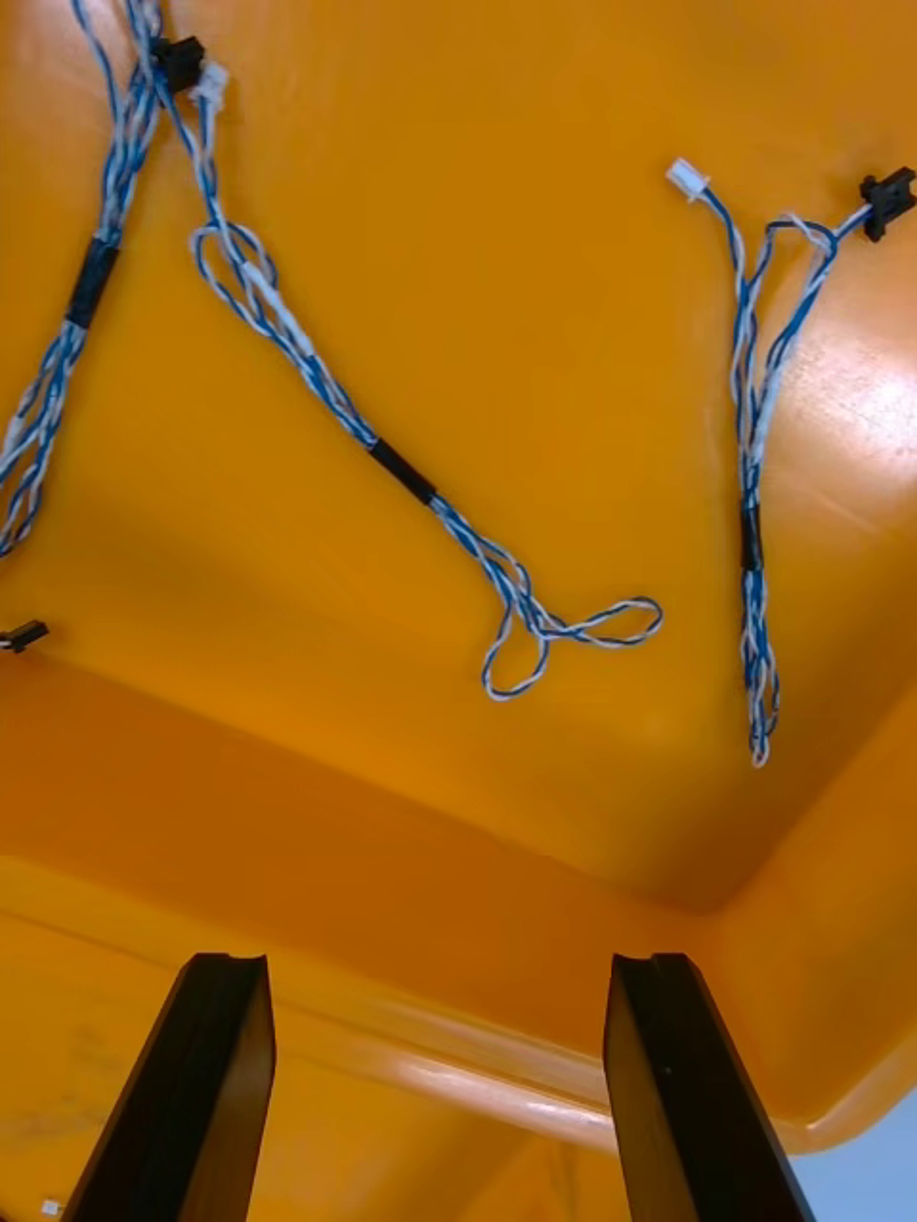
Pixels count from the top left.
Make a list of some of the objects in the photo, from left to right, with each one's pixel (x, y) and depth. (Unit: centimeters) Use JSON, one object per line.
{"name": "blue white cable bundle", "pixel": [25, 451], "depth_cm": 18.4}
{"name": "blue white cable bundle", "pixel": [253, 294], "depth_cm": 17.2}
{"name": "blue white cable bundle", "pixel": [753, 392], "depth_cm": 18.3}

